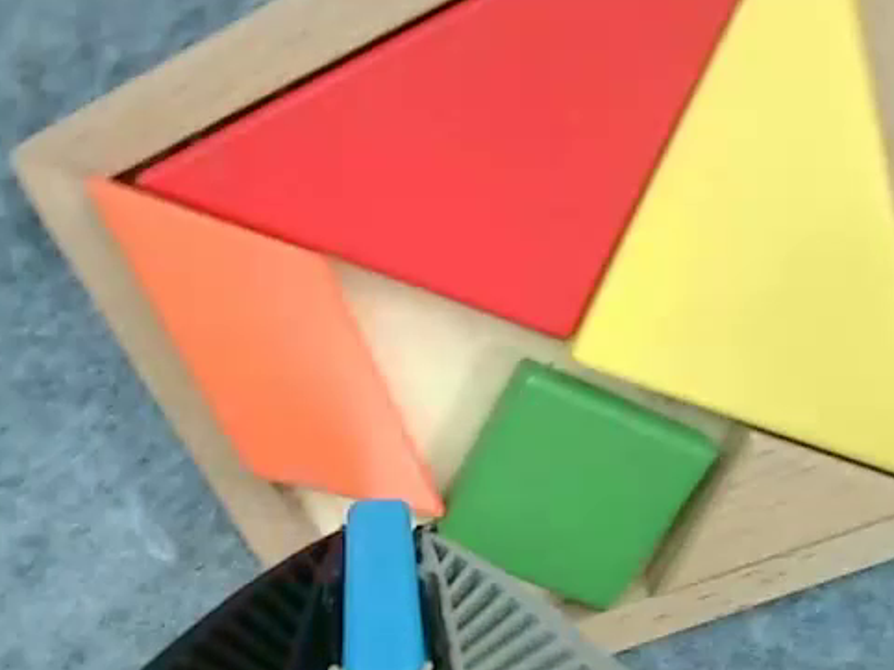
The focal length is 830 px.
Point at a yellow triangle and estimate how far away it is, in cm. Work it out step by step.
Pixel: (772, 269)
Endpoints: (756, 426), (874, 91)
Span in the image = √((874 − 756)² + (426 − 91)²) = 355 px
Real span ≈ 4.9 cm
Depth = focal length × real span / span in the image = 830 × 4.9 / 355 = 11.5 cm
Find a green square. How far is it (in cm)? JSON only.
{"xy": [578, 480], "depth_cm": 13.5}
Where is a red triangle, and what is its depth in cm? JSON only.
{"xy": [495, 141], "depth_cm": 11.3}
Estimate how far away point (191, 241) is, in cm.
12.1
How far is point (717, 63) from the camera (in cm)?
10.8
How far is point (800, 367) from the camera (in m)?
0.126
